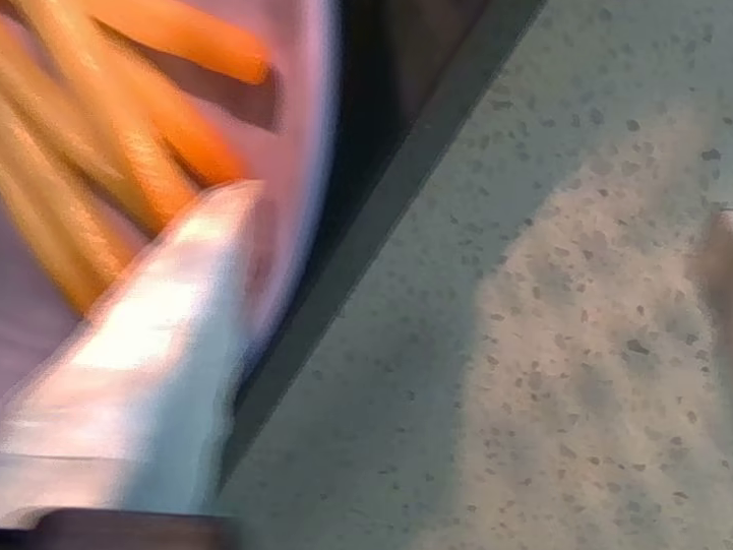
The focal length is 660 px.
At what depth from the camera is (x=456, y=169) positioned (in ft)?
0.55

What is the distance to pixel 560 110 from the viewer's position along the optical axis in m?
0.15

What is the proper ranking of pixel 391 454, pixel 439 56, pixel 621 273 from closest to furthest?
pixel 439 56 < pixel 621 273 < pixel 391 454

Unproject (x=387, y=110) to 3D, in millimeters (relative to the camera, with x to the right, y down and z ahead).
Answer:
(4, -31, 121)

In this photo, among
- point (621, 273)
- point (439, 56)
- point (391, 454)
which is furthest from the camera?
point (391, 454)

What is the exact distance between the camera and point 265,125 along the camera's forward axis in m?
0.13

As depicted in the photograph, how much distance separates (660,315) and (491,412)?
0.179ft

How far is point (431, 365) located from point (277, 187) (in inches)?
3.19

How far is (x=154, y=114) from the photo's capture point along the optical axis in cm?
12.9

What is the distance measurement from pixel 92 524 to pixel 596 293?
0.13 m

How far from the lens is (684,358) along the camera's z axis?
6.10 inches

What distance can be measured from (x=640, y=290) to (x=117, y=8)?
0.13 m

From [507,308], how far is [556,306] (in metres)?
0.01

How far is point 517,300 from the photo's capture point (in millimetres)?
171

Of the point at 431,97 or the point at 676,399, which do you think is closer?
the point at 431,97

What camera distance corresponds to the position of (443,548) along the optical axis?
0.21m

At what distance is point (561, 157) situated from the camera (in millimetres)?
155

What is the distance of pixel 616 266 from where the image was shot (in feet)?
0.51

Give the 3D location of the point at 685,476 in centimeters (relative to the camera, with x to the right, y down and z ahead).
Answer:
(8.2, 5.2, 16.2)

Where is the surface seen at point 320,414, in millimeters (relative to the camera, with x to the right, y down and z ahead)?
(-14, 44, 211)

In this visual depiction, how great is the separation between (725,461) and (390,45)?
5.06 inches

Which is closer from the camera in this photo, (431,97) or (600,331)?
(431,97)
